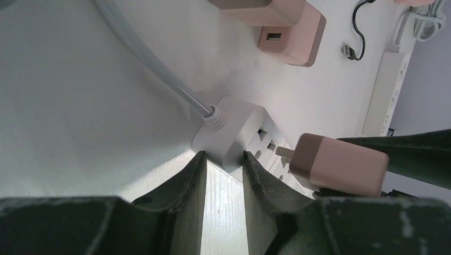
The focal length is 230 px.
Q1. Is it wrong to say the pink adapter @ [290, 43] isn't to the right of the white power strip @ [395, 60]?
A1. No

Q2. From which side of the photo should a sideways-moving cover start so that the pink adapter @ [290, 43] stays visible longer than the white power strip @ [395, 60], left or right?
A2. Right

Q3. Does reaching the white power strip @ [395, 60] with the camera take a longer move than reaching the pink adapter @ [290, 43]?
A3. Yes

